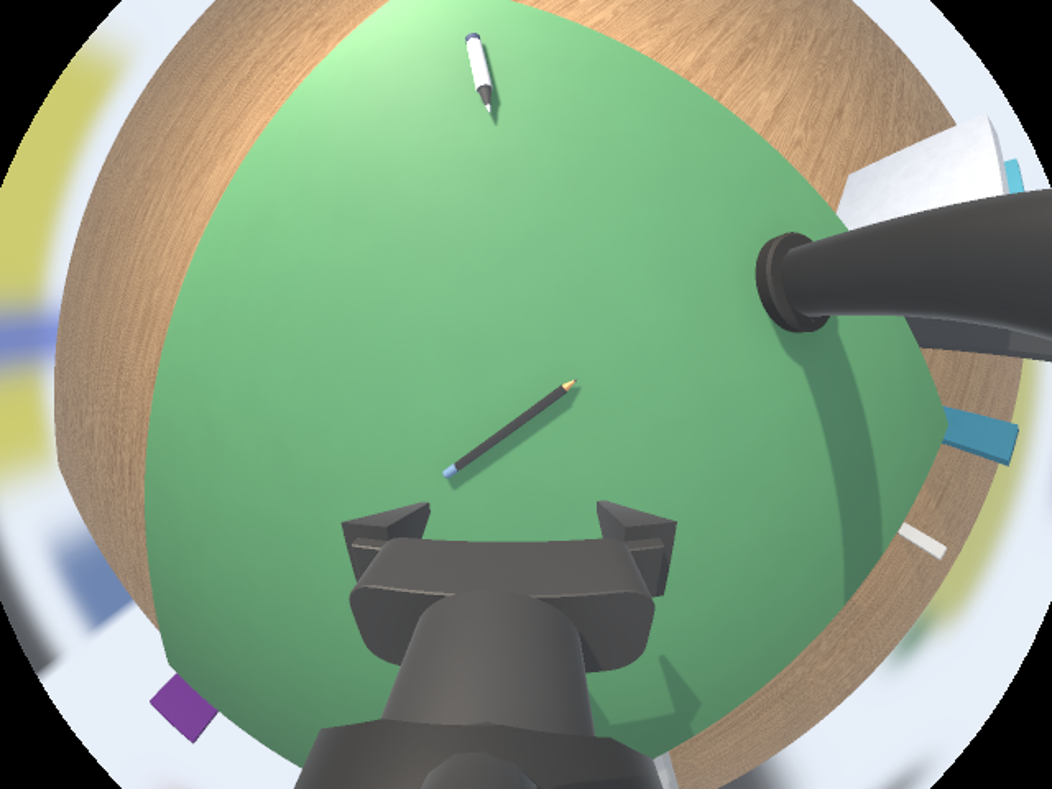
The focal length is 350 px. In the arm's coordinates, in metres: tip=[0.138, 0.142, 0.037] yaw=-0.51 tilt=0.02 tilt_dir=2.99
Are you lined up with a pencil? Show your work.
Pencil: pixel (508, 429)
Where the gripper would land: (522, 443)
Offset right in the picture ≈ -0.010 m
Offset up in the picture ≈ 0.013 m
Picture right, in the arm's axes = (cos(yaw), sin(yaw)) = (cos(-0.51), sin(-0.51)) = (0.873, -0.488)
Picture up, in the arm's axes = (-sin(yaw), cos(yaw)) = (0.488, 0.873)
Move = offset right × picture right + offset up × picture up = -0.010 × (0.873, -0.488) + 0.013 × (0.488, 0.873) = (-0.002, 0.016) m
Goal = tip + move = (0.138, 0.142) + (-0.002, 0.016) = (0.136, 0.158) m
Distance to move = √((-0.002)² + 0.016²) = 0.016 m
Lined up (within 0.02 m)? 0.016 < 0.02, so yes
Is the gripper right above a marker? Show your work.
Marker: pixel (479, 68)
Where the gripper would land: (522, 443)
Offset right in the picture ≈ -0.030 m
Offset up in the picture ≈ 0.330 m
Picture right, in the arm's axes = (cos(yaw), sin(yaw)) = (cos(-0.51), sin(-0.51)) = (0.873, -0.488)
Picture up, in the arm's axes = (-sin(yaw), cos(yaw)) = (0.488, 0.873)
Move = offset right × picture right + offset up × picture up = -0.030 × (0.873, -0.488) + 0.330 × (0.488, 0.873) = (0.135, 0.303) m
Goal = tip + move = (0.138, 0.142) + (0.135, 0.303) = (0.273, 0.445) m
Distance to move = √(0.135² + 0.303²) = 0.332 m
Lined up (within 0.02 m)? 0.332 ≥ 0.02, so no
